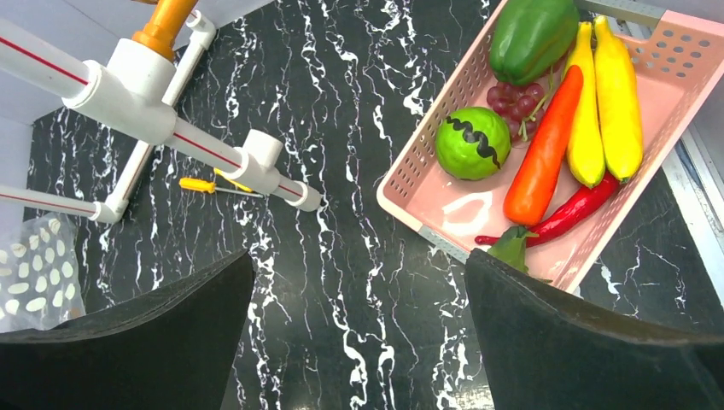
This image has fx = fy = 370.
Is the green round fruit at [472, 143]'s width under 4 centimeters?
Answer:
no
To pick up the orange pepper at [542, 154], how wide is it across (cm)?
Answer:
roughly 3.4 centimeters
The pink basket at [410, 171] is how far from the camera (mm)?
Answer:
Maybe 432 millimeters.
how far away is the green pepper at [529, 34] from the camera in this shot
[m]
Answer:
The camera is 0.356 meters from the green pepper at [529, 34].
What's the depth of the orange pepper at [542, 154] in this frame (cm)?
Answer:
The depth is 37.8 centimeters.
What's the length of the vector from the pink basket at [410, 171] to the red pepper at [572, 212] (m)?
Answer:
approx 0.175 meters
